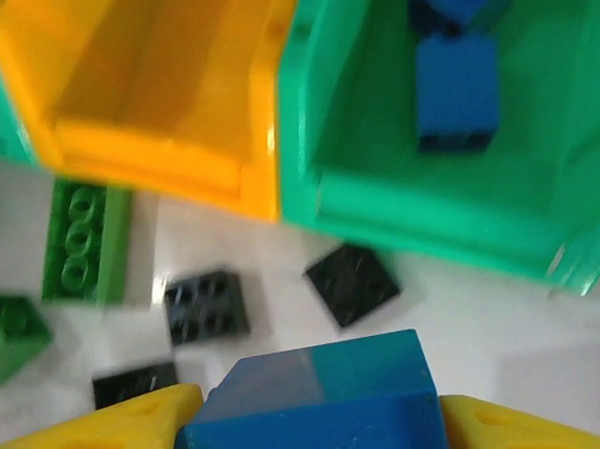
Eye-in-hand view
**Question:** Tell me if the small black plastic brick at (352, 282) would slide into a 1 cm opening without touching the sides.
a: No
b: Yes
**Answer:** a

**Question:** Determine the length of the long green brick at (90, 222).
a: 3.4 cm
b: 5.6 cm
**Answer:** b

**Question:** Any idea how far the blue lego at (325, 430) is from the orange-yellow bin at (135, 48)?
a: 24.6 cm
b: 16.9 cm
**Answer:** a

**Question:** Who is nearer to the camera, the orange-yellow bin or the blue lego at (325, 430)?
a: the orange-yellow bin
b: the blue lego
**Answer:** b

